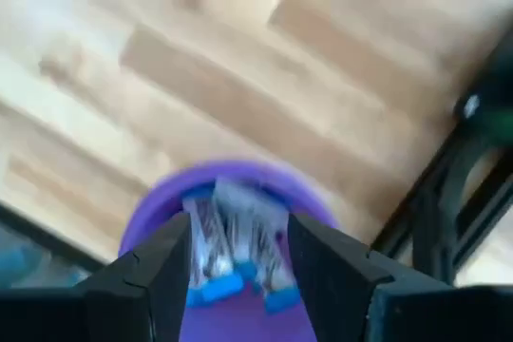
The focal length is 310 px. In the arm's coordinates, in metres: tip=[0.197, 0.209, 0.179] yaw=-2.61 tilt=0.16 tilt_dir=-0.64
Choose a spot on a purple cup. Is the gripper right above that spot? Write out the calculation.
Purple cup: pixel (228, 175)
Going straight down, the gripper lands at: (241, 174)
Gap right in the picture: about -0.007 m
Gap up in the picture: about 0.000 m
Picture right, in the arm's axes = (cos(yaw), sin(yaw)) = (cos(-2.61), sin(-2.61)) = (-0.862, -0.507)
Picture up, in the arm's axes = (-sin(yaw), cos(yaw)) = (0.507, -0.862)
Move = gap right * picture right + gap up * picture up = -0.007 * (-0.862, -0.507) + 0.000 * (0.507, -0.862) = (0.006, 0.004) m
Goal = tip + move = (0.197, 0.209) + (0.006, 0.004) = (0.203, 0.213) m
Length of the move = sqrt(0.006^2 + 0.004^2) = 0.007 m
Lined up (within 0.02 m)? 0.007 < 0.02, so yes
